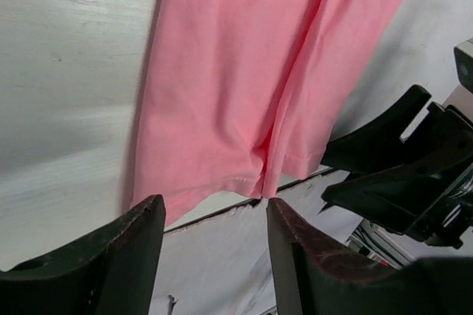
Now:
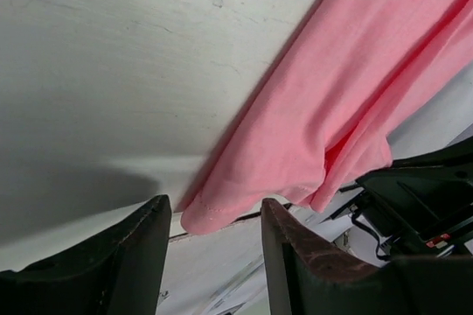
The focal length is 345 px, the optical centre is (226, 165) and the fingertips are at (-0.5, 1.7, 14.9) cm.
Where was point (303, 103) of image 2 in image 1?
[191, 109]
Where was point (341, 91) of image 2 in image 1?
[228, 90]
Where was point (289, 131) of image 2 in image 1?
[193, 133]
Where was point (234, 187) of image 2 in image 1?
[154, 189]
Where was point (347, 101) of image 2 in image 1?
[243, 96]
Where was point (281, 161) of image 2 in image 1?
[197, 160]
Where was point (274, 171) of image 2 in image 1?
[190, 170]
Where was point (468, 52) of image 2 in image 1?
[374, 26]
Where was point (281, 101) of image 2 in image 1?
[161, 112]
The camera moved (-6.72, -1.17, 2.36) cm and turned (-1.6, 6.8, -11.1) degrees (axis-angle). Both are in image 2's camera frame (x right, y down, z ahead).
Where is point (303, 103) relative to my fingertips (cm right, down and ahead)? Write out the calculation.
Same point in image 1: (191, 109)
Lens distortion: small
With the camera's turn undone = (191, 109) rotated by (1.6, -6.8, 11.1) degrees = (162, 88)
Shift in x = 162 - 303 = -141 px
Pixels from centre = 162 - 226 = -64 px
Depth = (focal length · move right - pixels from centre · move ahead) / shift = (345 · (-6.72) - (-64) · 2.36) / (-141) = (-2318.4 - (-151.04)) / (-141) = -2167.36 / (-141) = 15.4 cm
Right of the camera = (x - centre x) · depth / focal length = (303 - 226) · 15.4 / 345 = 3.4 cm
Down from the camera = (y - centre y) · depth / focal length = (103 - 165) · 15.4 / 345 = -2.8 cm
Offset = (right, down, depth) - fingertips = (3.4, -2.8, 15.4) - (-0.5, 1.7, 14.9) = (3.9, -4.5, 0.5) cm
Between the fingers? no
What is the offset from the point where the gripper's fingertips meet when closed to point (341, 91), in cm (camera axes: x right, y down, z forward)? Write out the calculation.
Same point in image 1: (228, 90)
Lens distortion: small
With the camera's turn undone = (228, 90) rotated by (1.6, -6.8, 11.1) degrees = (203, 77)
Shift in x = 203 - 341 = -138 px
Pixels from centre = 203 - 226 = -23 px
Depth = (focal length · move right - pixels from centre · move ahead) / shift = (345 · (-6.72) - (-23) · 2.36) / (-138) = (-2318.4 - (-54.28)) / (-138) = -2264.12 / (-138) = 16.4 cm
Right of the camera = (x - centre x) · depth / focal length = (341 - 226) · 16.4 / 345 = 5.5 cm
Down from the camera = (y - centre y) · depth / focal length = (91 - 165) · 16.4 / 345 = -3.5 cm
Offset = (right, down, depth) - fingertips = (5.5, -3.5, 16.4) - (-0.5, 1.7, 14.9) = (6.0, -5.2, 1.5) cm
Between the fingers? no
